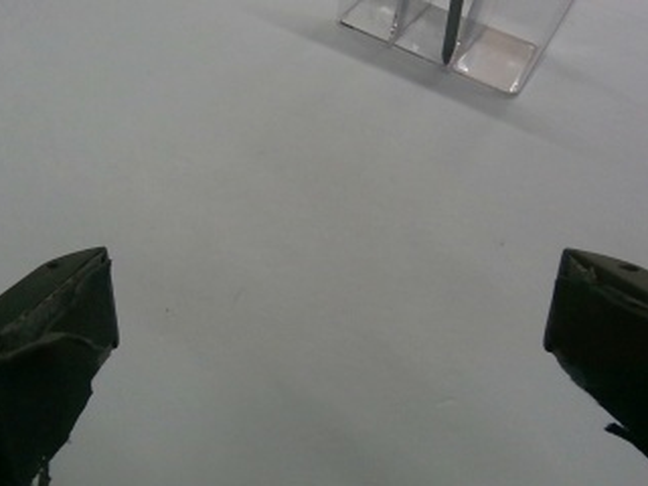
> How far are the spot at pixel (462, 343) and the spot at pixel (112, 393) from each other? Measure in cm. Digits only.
14.5
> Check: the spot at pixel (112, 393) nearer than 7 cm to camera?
no
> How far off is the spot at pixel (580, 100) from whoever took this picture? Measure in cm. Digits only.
27.5
